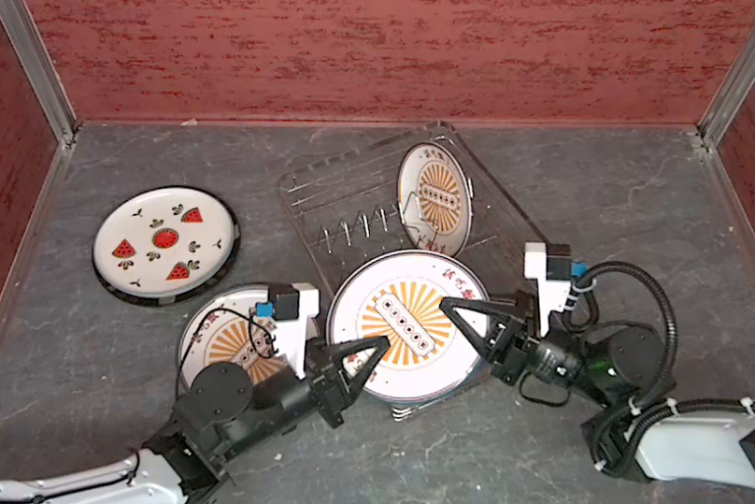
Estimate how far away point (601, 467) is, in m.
0.673
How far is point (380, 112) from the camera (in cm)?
126.7
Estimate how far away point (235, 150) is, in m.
1.220
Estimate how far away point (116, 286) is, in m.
0.984
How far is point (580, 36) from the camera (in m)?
1.129
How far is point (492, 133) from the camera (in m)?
1.251
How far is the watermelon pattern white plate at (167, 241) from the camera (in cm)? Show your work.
Opposite edges: (95, 262), (239, 220)
Actual size: about 22.2 cm
Apparent size = sqrt((239 - 95)^2 + (262 - 220)^2) = 150 px
Focal length: about 680 px
Distance = focal length * actual size / apparent size = 680 * 22.2 / 150 = 100.6 cm
